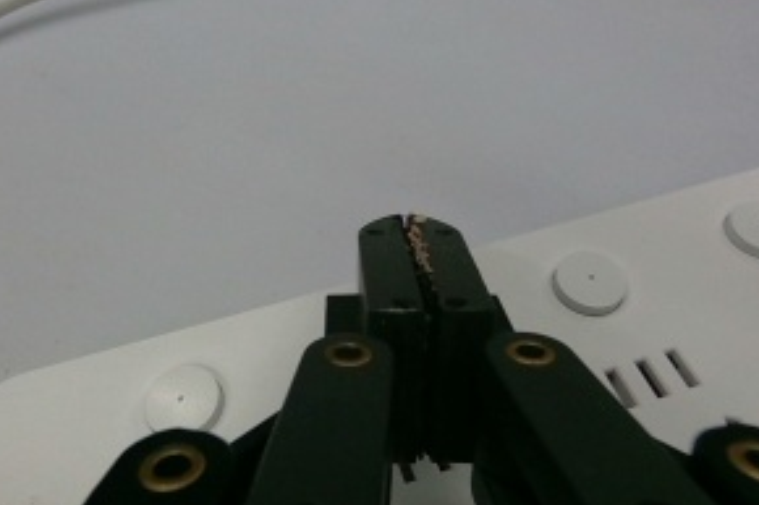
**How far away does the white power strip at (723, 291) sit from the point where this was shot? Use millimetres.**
115 mm

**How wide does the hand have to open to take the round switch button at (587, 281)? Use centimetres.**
1.4 cm

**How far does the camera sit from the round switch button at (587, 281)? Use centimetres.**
11.6 cm

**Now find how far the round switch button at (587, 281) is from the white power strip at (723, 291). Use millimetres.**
28 mm

